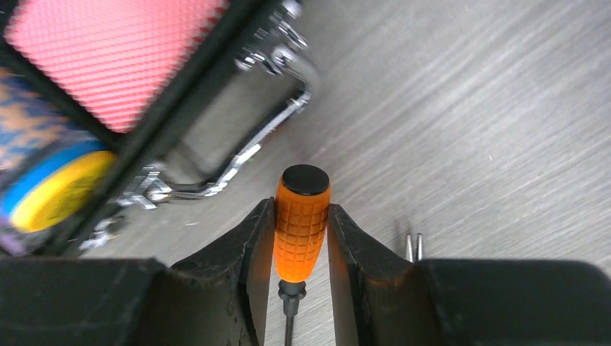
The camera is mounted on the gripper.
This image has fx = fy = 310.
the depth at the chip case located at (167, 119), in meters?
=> It's roughly 0.136 m from the lens.
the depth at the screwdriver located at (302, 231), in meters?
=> It's roughly 0.141 m from the lens.
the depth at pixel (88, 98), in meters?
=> It's roughly 0.149 m from the lens.
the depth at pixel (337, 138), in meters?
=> It's roughly 0.170 m from the lens.
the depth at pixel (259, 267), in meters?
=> It's roughly 0.093 m from the lens.
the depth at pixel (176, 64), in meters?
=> It's roughly 0.137 m from the lens.
